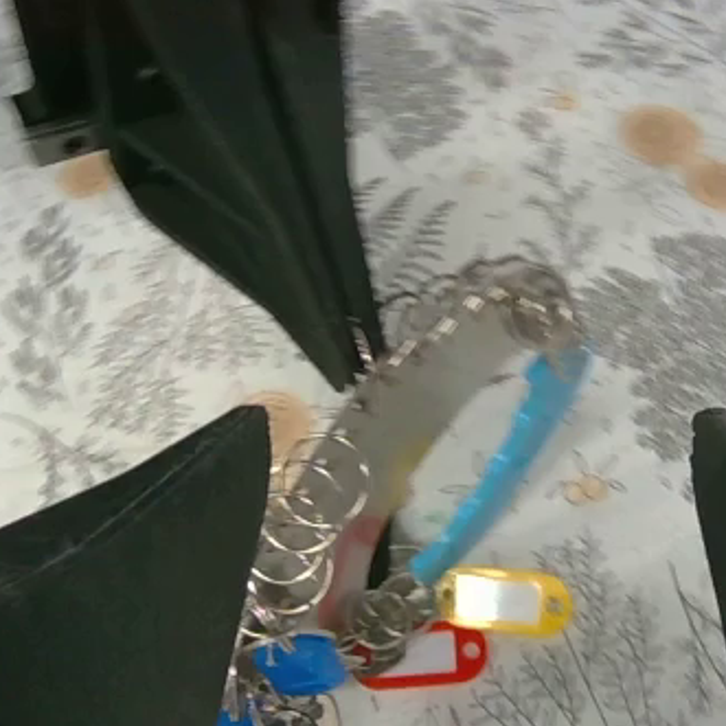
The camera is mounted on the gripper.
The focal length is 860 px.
The yellow key at pixel (479, 597) width? (Unit: cm) 2.2 cm
What's the end-to-end length of the yellow key at pixel (479, 597)? (Unit: cm) 5.0 cm
Give me the range from the camera to the yellow key at pixel (479, 597). (Unit: cm) 30.3 cm
